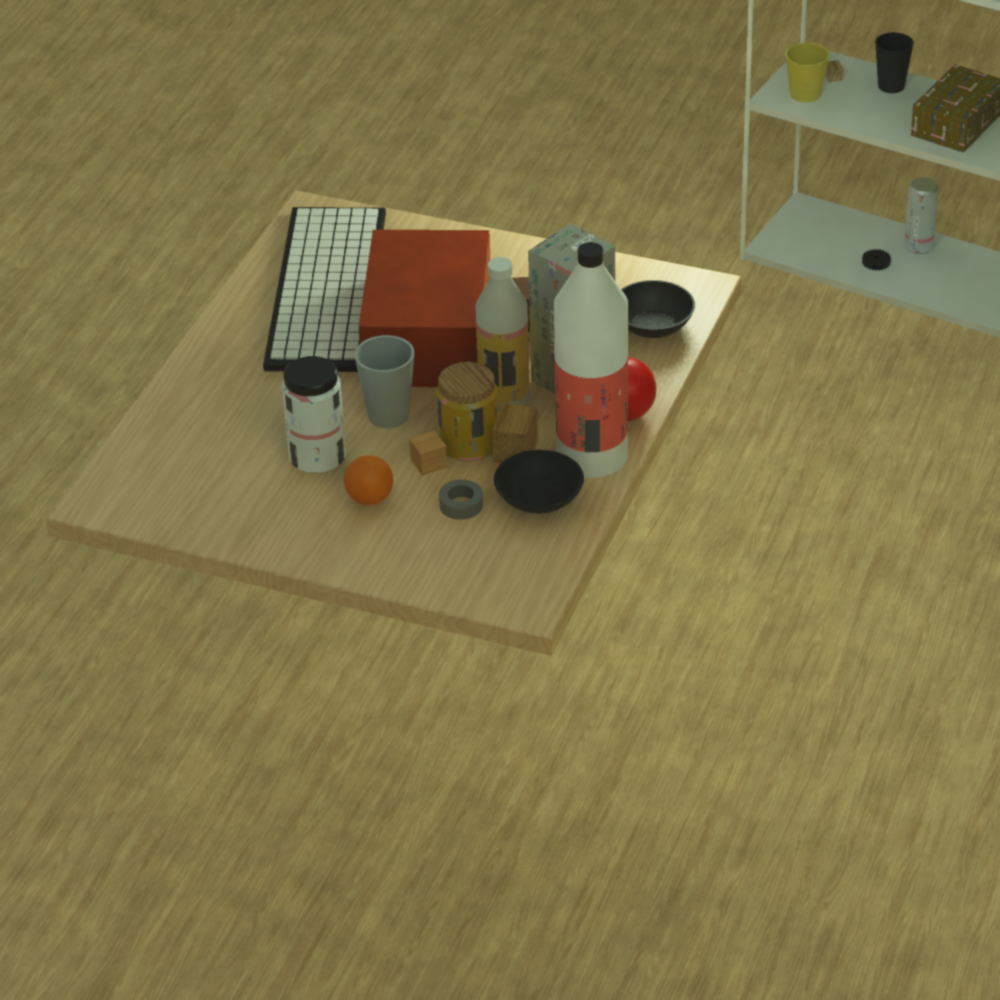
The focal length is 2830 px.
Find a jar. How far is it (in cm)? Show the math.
Position in the image: (467, 410)
Endpoints: (467, 362), (467, 460)
Apparent size = 460 - 362 = 98 px
True size ≈ 12.1 cm
Depth = focal length * true size / apparent size = 2830 * 12.1 / 98 = 349.4 cm
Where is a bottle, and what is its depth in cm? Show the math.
Position in the image: (591, 366)
Endpoints: (555, 360), (627, 360)
Apparent size = 627 - 555 = 72 px
True size ≈ 8.6 cm
Depth = focal length * true size / apparent size = 2830 * 8.6 / 72 = 338.0 cm
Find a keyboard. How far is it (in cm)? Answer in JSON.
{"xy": [321, 286], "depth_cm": 376.5}
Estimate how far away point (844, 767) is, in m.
4.111
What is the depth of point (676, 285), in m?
3.714
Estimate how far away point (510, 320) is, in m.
3.485
